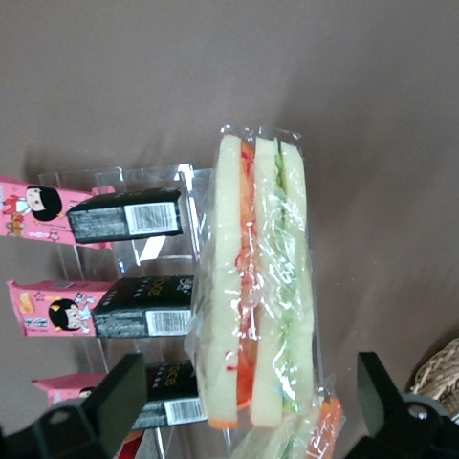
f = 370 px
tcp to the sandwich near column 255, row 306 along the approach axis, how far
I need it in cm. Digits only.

1

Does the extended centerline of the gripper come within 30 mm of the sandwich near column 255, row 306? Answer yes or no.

Yes

